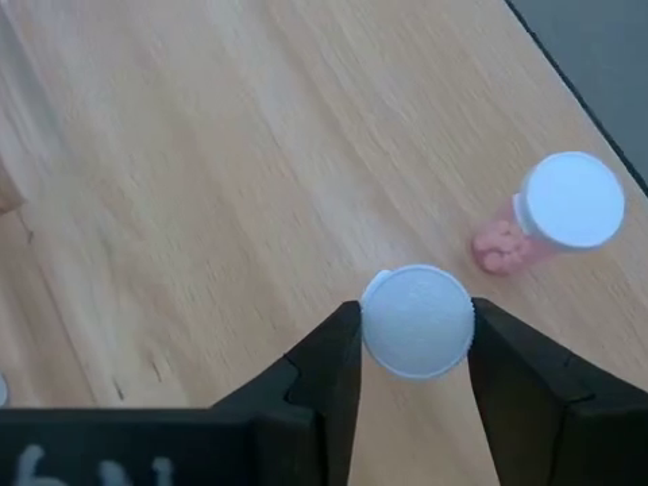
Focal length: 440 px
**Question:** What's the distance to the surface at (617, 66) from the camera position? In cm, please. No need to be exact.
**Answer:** I'd say 117 cm.

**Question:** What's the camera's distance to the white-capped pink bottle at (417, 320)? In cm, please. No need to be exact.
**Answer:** 10 cm from the camera.

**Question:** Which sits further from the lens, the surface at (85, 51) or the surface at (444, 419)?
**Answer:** The surface at (85, 51) is further away.

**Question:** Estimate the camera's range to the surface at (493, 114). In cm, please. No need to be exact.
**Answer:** The camera is 18 cm from the surface at (493, 114).

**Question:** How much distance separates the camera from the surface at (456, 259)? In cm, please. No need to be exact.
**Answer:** Roughly 17 cm from the viewpoint.

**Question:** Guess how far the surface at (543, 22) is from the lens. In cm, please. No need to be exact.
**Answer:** Looks like 121 cm.

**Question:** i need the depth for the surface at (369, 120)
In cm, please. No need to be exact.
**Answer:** Depth: 18 cm.

